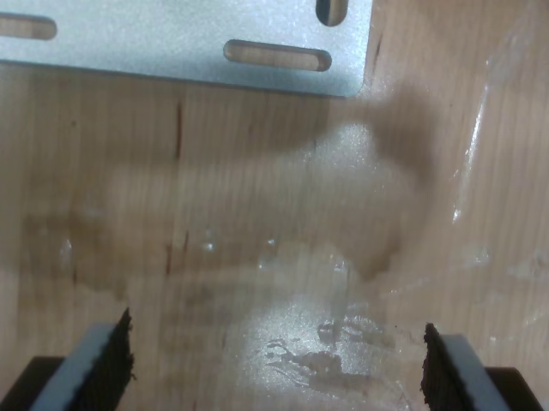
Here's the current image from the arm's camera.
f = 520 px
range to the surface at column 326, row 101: 16.0 centimetres
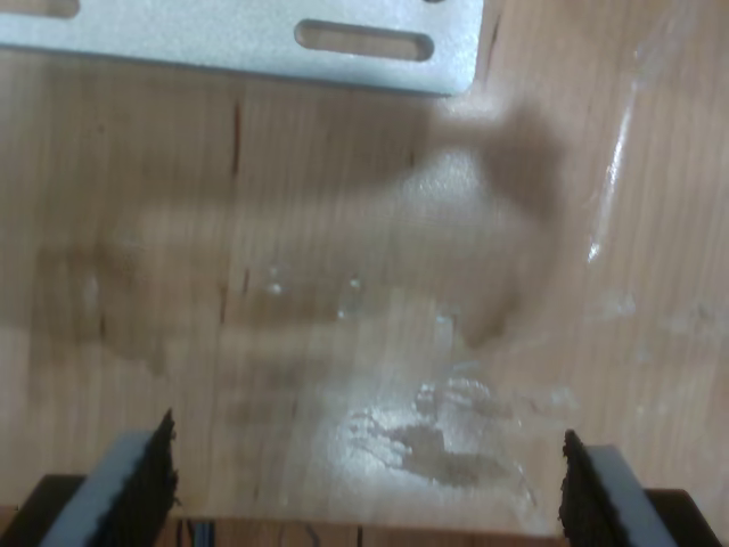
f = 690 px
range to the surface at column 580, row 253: 17.7 centimetres
